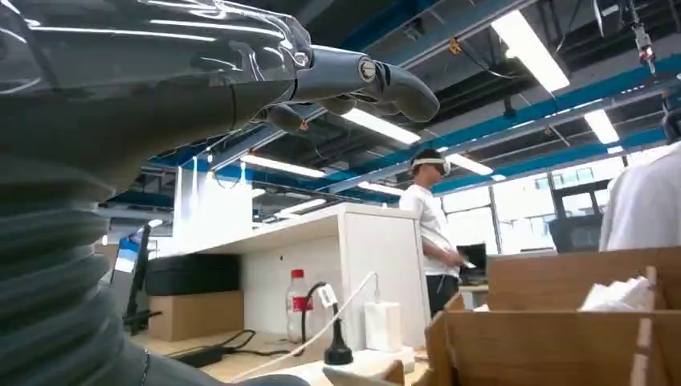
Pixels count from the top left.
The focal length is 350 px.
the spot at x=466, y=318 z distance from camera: 21 cm.
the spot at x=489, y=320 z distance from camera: 20 cm.
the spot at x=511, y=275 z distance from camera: 25 cm.
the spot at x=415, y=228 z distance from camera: 64 cm.
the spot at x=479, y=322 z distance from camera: 21 cm.
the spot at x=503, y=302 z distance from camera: 25 cm.
